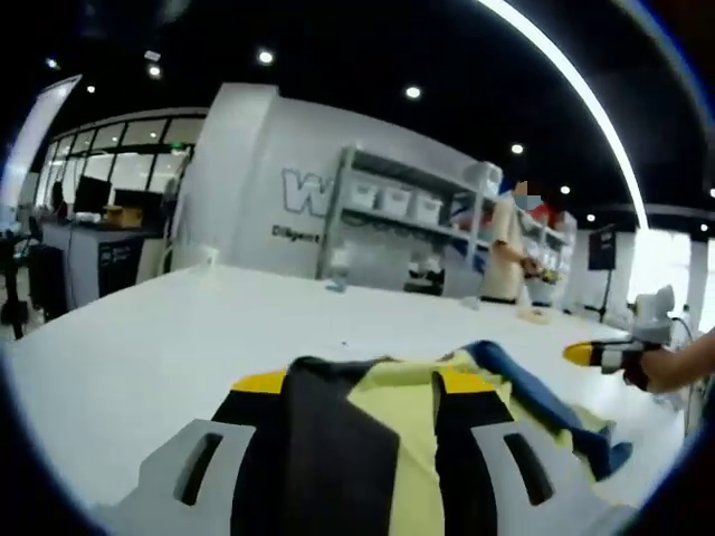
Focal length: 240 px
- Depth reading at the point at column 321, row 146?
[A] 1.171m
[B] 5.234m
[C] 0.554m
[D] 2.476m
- D
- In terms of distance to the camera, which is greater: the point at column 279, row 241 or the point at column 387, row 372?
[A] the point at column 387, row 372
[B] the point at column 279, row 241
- B
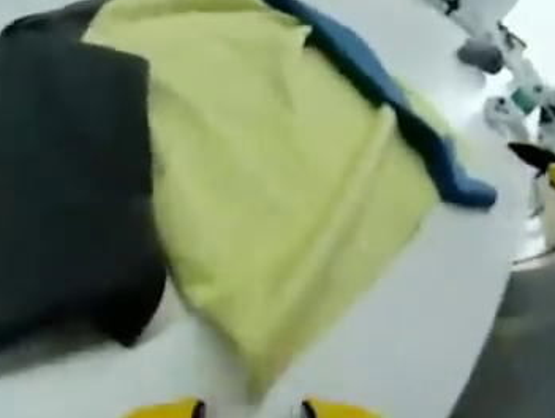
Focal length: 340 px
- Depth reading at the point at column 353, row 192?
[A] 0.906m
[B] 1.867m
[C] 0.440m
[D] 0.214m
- D
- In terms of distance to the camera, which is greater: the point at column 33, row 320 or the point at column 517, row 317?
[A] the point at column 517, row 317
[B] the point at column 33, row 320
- A
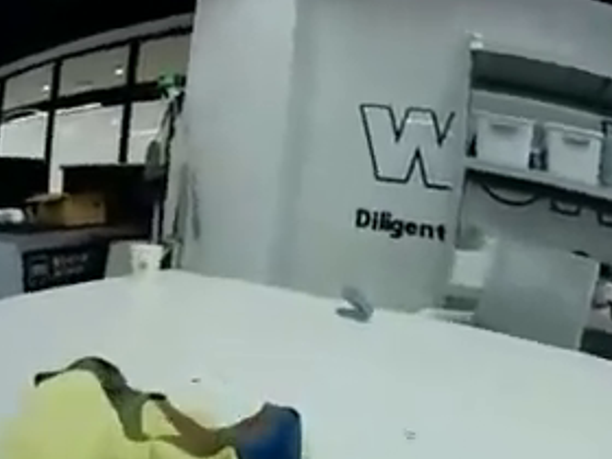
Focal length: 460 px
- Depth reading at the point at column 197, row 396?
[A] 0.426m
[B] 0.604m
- A
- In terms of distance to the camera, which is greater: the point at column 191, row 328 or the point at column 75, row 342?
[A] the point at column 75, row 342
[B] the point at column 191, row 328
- B
